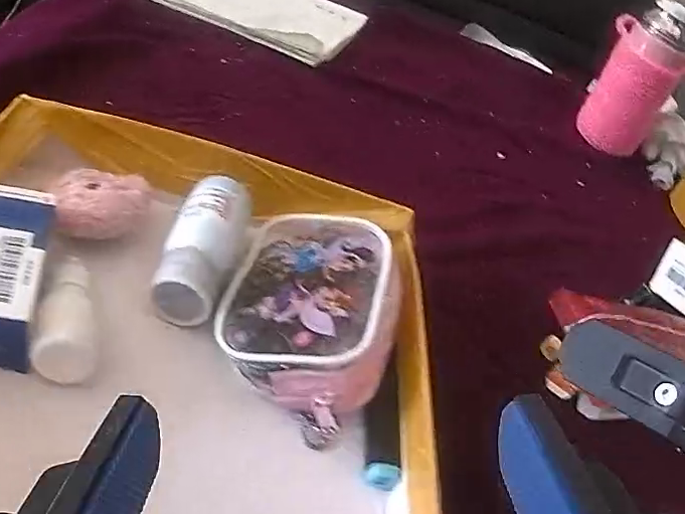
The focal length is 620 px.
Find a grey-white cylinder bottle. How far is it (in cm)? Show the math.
Pixel: (198, 249)
Endpoints: (167, 236), (238, 267)
Size in the image = sqrt((238 - 167)**2 + (267 - 236)**2) = 77 px
Actual size ~ 3.5 cm
Depth = focal length * actual size / size in the image = 620 * 3.5 / 77 = 28.2 cm
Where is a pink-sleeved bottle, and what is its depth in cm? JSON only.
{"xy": [634, 89], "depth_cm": 56.7}
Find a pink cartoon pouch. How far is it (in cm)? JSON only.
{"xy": [312, 310], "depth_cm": 25.6}
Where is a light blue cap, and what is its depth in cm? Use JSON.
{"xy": [381, 477], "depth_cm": 23.4}
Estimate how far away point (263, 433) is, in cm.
24.3
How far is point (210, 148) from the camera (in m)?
0.312
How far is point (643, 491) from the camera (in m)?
0.283
